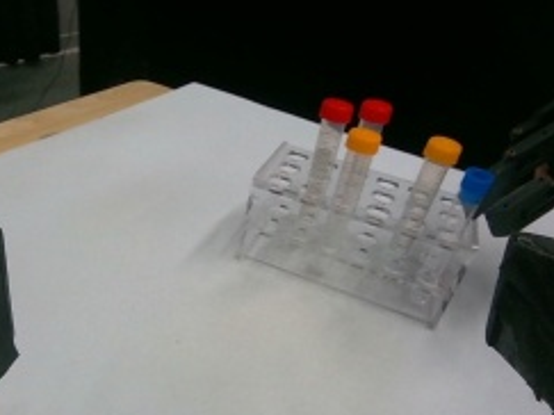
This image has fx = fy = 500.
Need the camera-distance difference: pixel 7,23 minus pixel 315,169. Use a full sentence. From the camera, pixel 7,23 is more distant than pixel 315,169 by 72.2 inches.
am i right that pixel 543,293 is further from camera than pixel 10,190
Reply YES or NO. NO
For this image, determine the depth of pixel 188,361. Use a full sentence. The camera depth at pixel 188,361 is 11.6 inches.
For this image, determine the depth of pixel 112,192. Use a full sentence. The distance from the camera to pixel 112,192 is 17.3 inches.
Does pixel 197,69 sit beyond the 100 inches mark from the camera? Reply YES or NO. NO
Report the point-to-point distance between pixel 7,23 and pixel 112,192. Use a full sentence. The straight-line distance between pixel 7,23 and pixel 112,192 is 89.2 inches.
